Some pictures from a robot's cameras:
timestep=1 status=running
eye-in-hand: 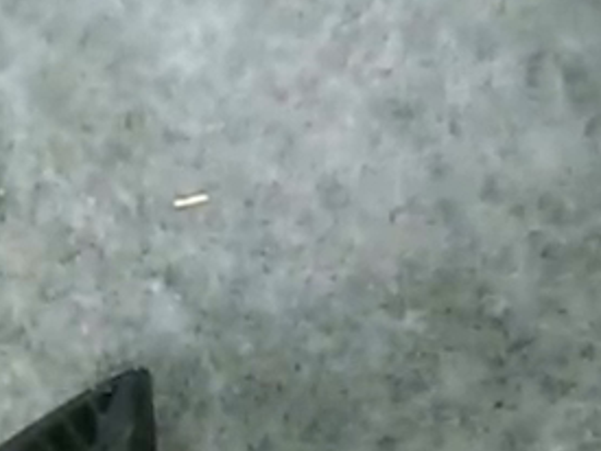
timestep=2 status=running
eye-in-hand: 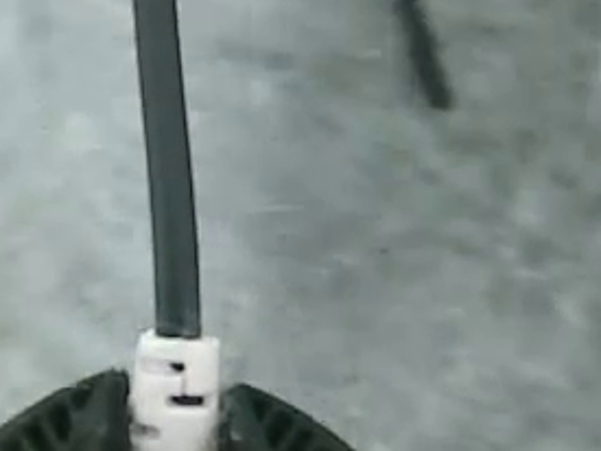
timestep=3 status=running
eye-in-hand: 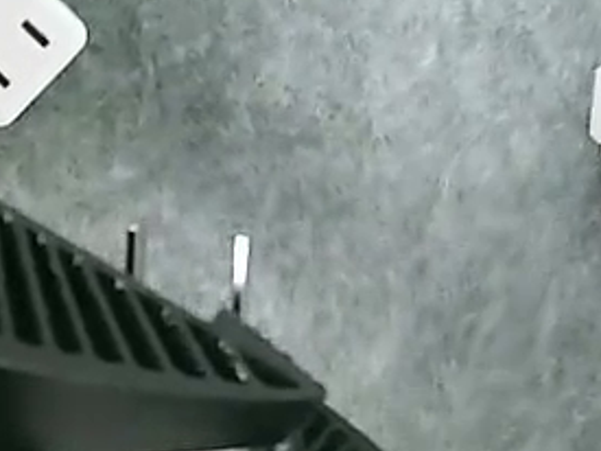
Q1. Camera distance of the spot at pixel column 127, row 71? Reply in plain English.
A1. 9.3in or so.

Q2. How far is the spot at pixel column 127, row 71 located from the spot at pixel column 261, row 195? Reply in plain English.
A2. Straight line: 1.8in.

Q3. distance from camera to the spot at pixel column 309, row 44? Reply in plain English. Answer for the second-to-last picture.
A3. The spot at pixel column 309, row 44 sits about 6.7in away.

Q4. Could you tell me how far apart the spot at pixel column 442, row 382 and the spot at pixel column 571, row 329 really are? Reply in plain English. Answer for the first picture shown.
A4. I'd say 0.8in.

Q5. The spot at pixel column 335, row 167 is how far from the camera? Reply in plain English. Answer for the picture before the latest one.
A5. Depth: 6.8in.

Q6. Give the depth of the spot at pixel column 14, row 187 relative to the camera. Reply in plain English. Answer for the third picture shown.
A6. Roughly 9.2in.

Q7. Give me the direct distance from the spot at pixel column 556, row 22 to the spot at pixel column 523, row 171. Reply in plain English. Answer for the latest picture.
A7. Roughly 1.5in in a straight line.

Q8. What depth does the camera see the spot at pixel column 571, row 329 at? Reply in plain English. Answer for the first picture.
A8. 5.3in from the camera.

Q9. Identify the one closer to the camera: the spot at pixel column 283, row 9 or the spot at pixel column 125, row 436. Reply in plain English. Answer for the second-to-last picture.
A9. That would be the spot at pixel column 125, row 436.

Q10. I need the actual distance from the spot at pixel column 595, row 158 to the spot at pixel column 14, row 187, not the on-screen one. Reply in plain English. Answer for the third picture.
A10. The distance is about 6.0in.

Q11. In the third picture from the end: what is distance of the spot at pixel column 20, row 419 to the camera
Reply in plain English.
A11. Depth: 4.6in.

